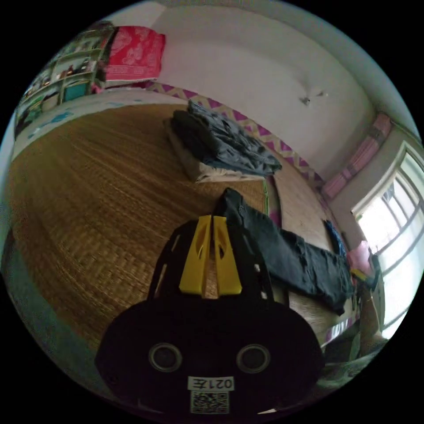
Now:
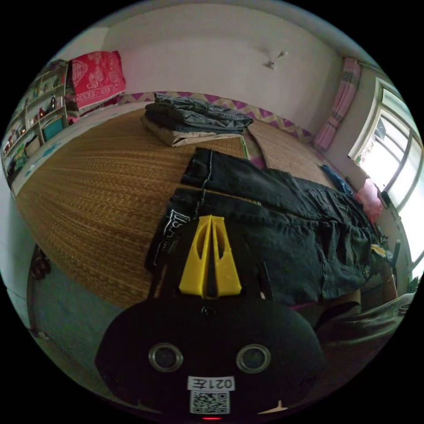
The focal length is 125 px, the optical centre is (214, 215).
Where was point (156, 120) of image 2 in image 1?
[181, 135]
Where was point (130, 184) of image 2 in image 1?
[133, 237]
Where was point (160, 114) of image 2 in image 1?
[188, 128]
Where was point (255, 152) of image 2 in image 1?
[273, 203]
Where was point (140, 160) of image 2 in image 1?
[151, 192]
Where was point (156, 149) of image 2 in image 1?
[173, 178]
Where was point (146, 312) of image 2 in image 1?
on the gripper
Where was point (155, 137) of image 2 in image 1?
[174, 156]
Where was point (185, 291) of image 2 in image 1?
on the gripper
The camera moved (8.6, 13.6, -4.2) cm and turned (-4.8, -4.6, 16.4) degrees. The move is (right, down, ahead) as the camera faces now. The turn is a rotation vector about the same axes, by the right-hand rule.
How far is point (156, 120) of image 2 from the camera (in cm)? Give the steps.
Match in image 1: (181, 135)
Lens distortion: too large to triangulate
Estimated depth ≈ 41.5 cm
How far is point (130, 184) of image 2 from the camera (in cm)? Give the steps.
Match in image 1: (133, 237)
Lens distortion: too large to triangulate
Estimated depth ≈ 25.9 cm
